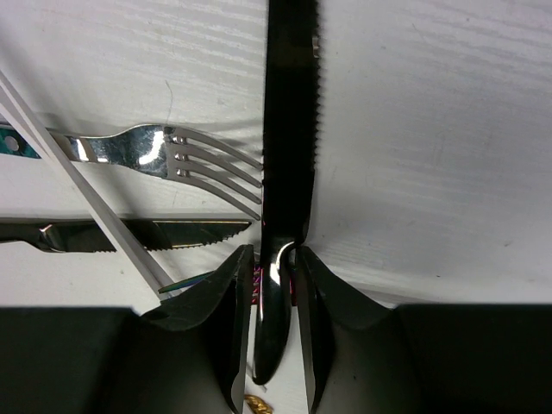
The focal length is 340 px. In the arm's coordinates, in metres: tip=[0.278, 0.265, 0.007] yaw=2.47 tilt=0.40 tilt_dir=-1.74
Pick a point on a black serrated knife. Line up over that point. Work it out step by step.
Black serrated knife: at (289, 129)
Where the gripper would land: (273, 253)
Error right in the picture ≈ 0.006 m
Error up in the picture ≈ 0.055 m
Picture right, in the arm's axes = (cos(yaw), sin(yaw)) = (cos(2.47), sin(2.47)) = (-0.783, 0.622)
Picture up, in the arm's axes = (-sin(yaw), cos(yaw)) = (-0.622, -0.783)
Move = error right × picture right + error up × picture up = 0.006 × (-0.783, 0.622) + 0.055 × (-0.622, -0.783) = (-0.039, -0.039) m
Target = tip + move = (0.278, 0.265) + (-0.039, -0.039) = (0.239, 0.226) m
Length of the move = √((-0.039)² + (-0.039)²) = 0.055 m
Already lined up (within 0.02 m)? 0.055 ≥ 0.02, so no
